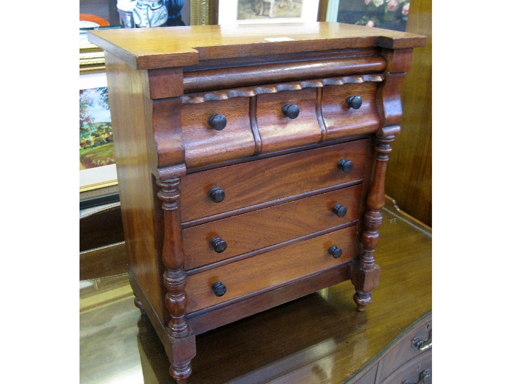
**Question:** Give an estimate of the overall length of the white paper tag near (279, 39).
**Answer:** 0.042 metres.

**Question:** Give the true size of the small drawer near (270, 178) along its longest axis.
**Answer:** 0.271 metres.

**Question:** How long is the turned column near (370, 229)?
**Answer:** 0.281 metres.

**Question:** Looking at this photo, what's the depth of the white paper tag near (279, 39)?
**Answer:** 0.950 metres.

**Question:** Along its longest axis, how long is the scalloped carved trim near (278, 88)?
**Answer:** 0.267 metres.

